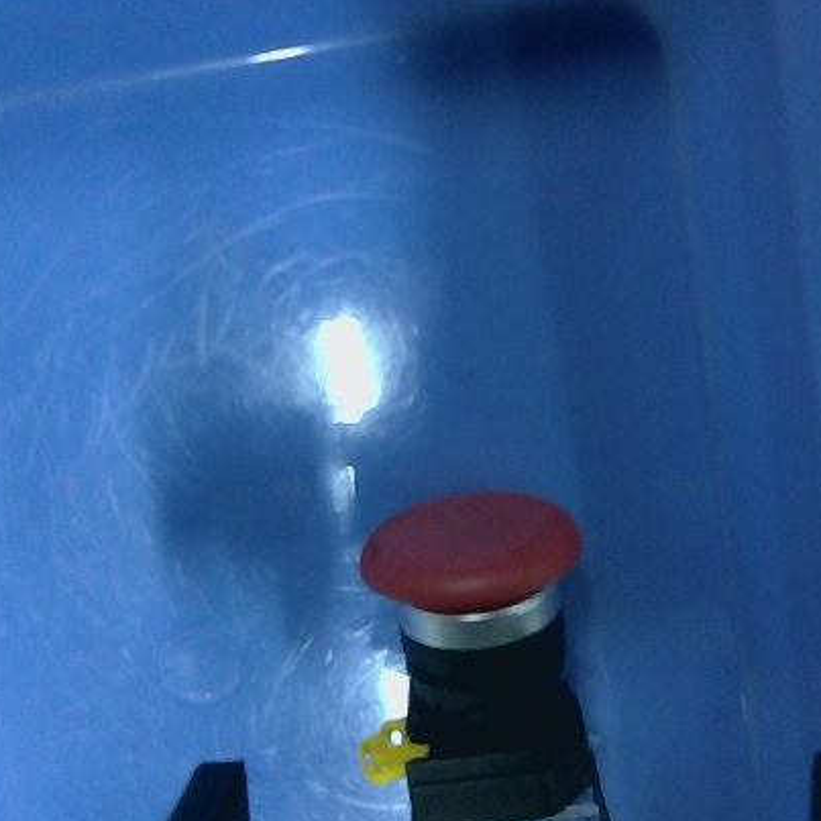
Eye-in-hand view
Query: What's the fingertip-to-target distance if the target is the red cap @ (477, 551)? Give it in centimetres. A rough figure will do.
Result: 4
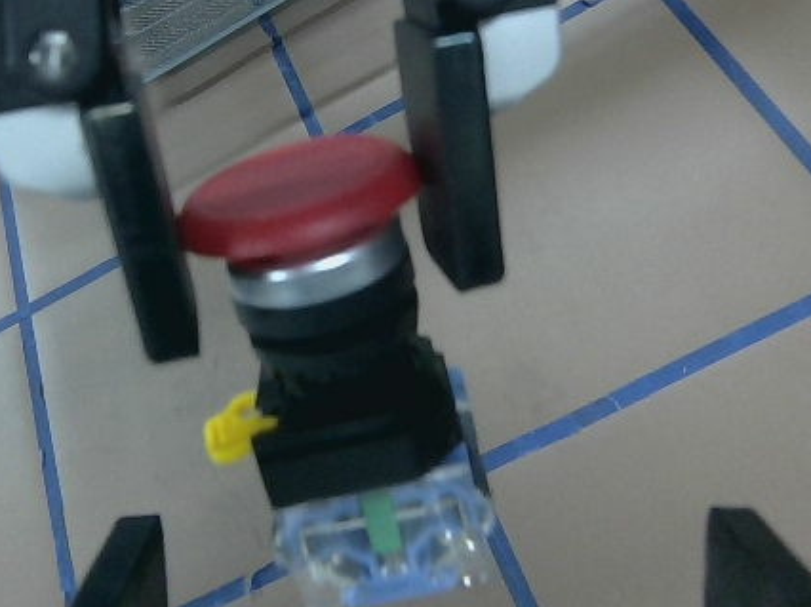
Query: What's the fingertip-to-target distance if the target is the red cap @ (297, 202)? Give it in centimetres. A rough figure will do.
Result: 7
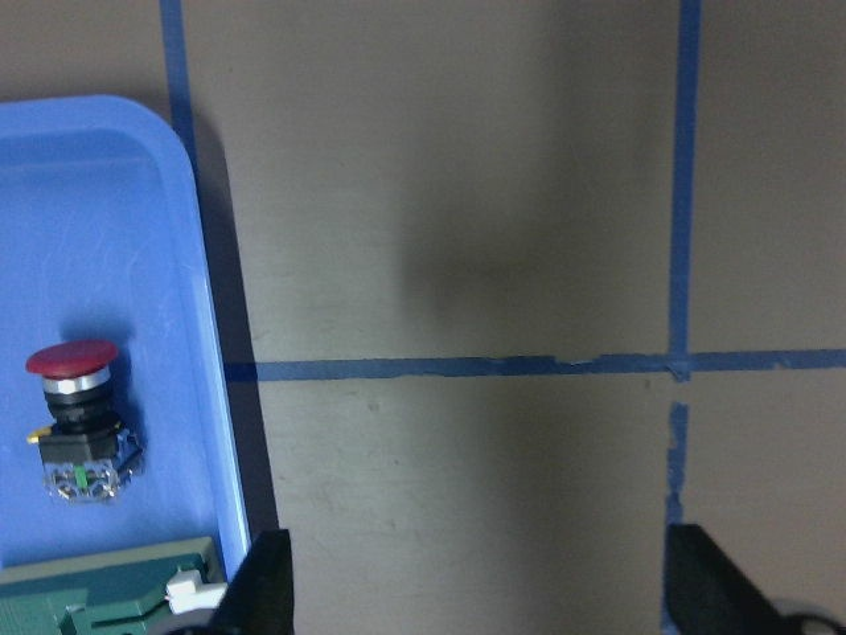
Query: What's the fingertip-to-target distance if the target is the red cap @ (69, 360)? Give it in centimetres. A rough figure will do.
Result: 22
